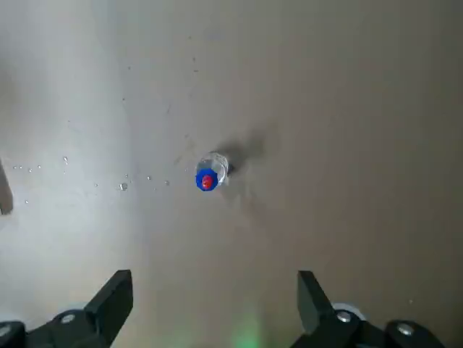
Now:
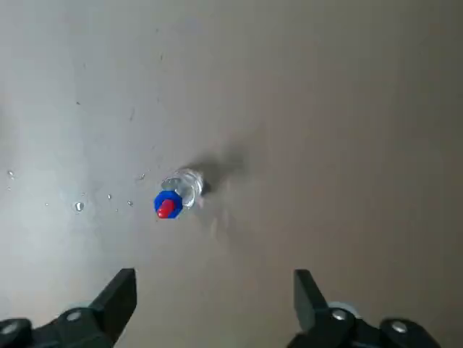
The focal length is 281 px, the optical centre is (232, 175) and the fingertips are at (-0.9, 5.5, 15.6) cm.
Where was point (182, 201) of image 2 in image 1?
[217, 177]
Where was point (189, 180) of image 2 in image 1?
[220, 161]
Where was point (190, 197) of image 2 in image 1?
[221, 175]
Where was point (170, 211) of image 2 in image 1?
[210, 183]
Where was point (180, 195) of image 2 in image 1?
[216, 172]
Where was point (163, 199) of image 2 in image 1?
[203, 175]
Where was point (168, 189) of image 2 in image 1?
[206, 167]
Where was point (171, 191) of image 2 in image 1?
[209, 168]
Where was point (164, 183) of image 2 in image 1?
[201, 163]
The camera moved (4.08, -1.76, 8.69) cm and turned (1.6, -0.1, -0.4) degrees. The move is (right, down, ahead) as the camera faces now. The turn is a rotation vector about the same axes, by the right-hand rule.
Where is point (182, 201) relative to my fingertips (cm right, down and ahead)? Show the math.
In image 1: (217, 177)
Lens distortion: small
Corrected for the turn = (217, 177) rotated by (-1.6, 0.1, 0.4) degrees = (217, 185)
Shift in x = 217 − 182 = 35 px
Pixels from centre = 217 − 232 = -15 px
Depth = (focal length × move right − pixels from centre × move ahead) ÷ shift = (281 × 4.08 − (-15) × 8.69) ÷ 35 = (1146.48 − (-130.35)) ÷ 35 = 1276.83 ÷ 35 = 36.5 cm
Right of the camera = (x − centre x) × depth ÷ focal length = (182 − 232) × 36.5 ÷ 281 = -6.5 cm
Down from the camera = (y − centre y) × depth ÷ focal length = (201 − 175) × 36.5 ÷ 281 = 3.4 cm
From the fingertips = (right, down, depth) − fingertips = (-6.5, 3.4, 36.5) − (-0.9, 5.5, 15.6) = (-5.6, -2.1, 20.9) cm
Between the fingers? no
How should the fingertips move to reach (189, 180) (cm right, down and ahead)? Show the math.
In image 1: (220, 161)
Lens distortion: small
Corrected for the turn = (220, 161) rotated by (-1.6, 0.1, 0.4) degrees = (221, 169)
Shift in x = 221 − 189 = 32 px
Pixels from centre = 221 − 232 = -11 px
Depth = (focal length × move right − pixels from centre × move ahead) ÷ shift = (281 × 4.08 − (-11) × 8.69) ÷ 32 = (1146.48 − (-95.59)) ÷ 32 = 1242.07 ÷ 32 = 38.8 cm
Right of the camera = (x − centre x) × depth ÷ focal length = (189 − 232) × 38.8 ÷ 281 = -5.9 cm
Down from the camera = (y − centre y) × depth ÷ focal length = (180 − 175) × 38.8 ÷ 281 = 0.7 cm
From the fingertips = (right, down, depth) − fingertips = (-5.9, 0.7, 38.8) − (-0.9, 5.5, 15.6) = (-5.0, -4.8, 23.2) cm
Between the fingers? no
